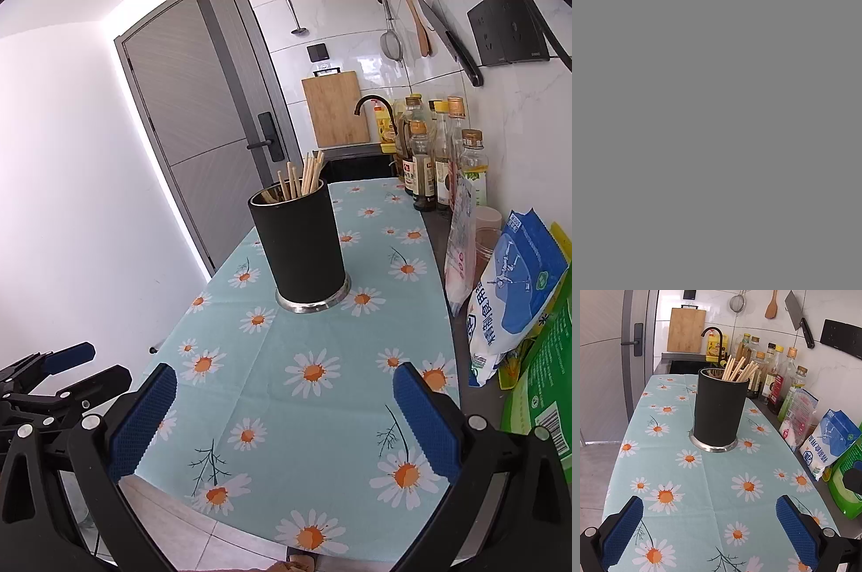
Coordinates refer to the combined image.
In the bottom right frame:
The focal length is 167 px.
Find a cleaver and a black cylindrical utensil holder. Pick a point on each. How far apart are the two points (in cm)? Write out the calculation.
Cleaver: pixel (800, 322), depth ≈ 39.3 cm
Black cylindrical utensil holder: pixel (719, 410), depth ≈ 31.8 cm
Offset in the image plane ≈ 47.7 cm
Depth offset = 39.3 - 31.8 = 7.5 cm
Straight-line distance = √(offset in the image plane² + depth offset²) = √(47.7² + 7.5²) = 48.3 cm
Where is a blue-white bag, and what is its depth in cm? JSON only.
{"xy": [829, 443], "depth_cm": 32.4}
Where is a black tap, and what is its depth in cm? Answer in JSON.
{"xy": [721, 342], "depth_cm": 97.9}
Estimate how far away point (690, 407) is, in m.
0.52
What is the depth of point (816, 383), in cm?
41.3
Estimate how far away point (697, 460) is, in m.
0.35
